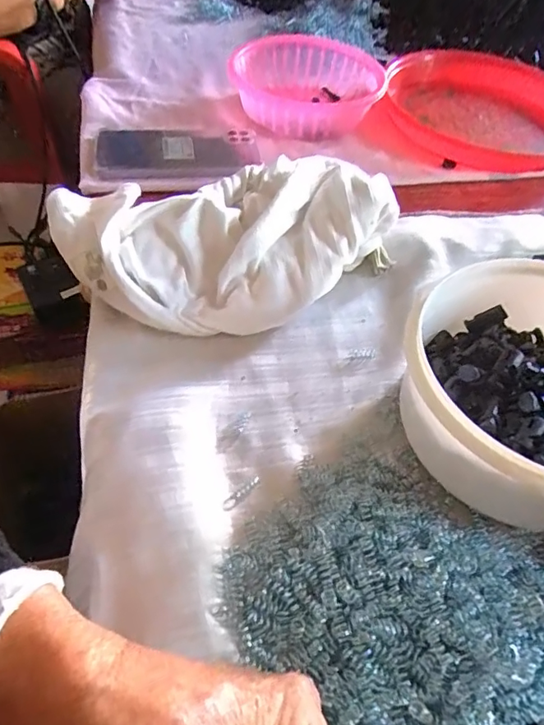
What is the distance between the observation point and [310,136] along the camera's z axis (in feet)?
1.740

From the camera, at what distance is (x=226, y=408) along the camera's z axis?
33.1 centimetres

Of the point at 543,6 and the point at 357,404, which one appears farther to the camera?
the point at 543,6

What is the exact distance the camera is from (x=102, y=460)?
0.988 feet

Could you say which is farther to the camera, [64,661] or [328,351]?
[328,351]

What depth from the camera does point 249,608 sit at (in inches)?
9.85

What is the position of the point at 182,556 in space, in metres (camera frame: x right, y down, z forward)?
(-0.047, 0.102, 0.260)

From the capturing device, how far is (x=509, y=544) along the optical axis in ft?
0.917

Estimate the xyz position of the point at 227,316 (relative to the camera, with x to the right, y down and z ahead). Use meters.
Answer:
(-0.033, -0.034, 0.366)

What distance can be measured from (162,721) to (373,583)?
0.124 metres

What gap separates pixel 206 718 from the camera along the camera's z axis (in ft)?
0.554

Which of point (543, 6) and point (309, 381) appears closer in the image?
point (309, 381)

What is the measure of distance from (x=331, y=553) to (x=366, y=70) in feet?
1.895

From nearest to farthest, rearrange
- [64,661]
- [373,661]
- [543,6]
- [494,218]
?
[64,661], [373,661], [494,218], [543,6]

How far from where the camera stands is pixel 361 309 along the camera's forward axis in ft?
1.300

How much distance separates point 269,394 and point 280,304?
0.072 metres

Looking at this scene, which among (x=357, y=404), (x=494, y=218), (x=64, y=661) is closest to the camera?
(x=64, y=661)

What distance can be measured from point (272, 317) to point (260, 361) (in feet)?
0.119

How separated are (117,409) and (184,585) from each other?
0.397ft

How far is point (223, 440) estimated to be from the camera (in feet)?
1.043

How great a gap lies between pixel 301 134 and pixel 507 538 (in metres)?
0.434

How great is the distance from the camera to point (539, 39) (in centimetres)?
71.1

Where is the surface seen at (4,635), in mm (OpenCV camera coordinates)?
(-99, 101, 184)
